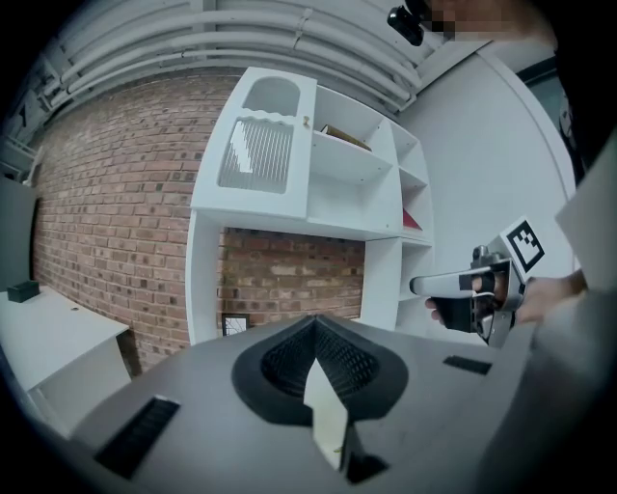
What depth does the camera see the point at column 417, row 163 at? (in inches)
About 27.0 in.
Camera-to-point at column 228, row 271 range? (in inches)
About 23.3 in.
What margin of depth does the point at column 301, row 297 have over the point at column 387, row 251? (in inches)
About 4.1 in.
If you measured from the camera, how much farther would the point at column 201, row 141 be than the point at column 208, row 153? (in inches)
About 9.7 in.
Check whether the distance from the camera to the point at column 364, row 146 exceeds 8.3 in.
Yes.
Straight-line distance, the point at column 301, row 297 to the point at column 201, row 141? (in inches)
About 38.0 in.
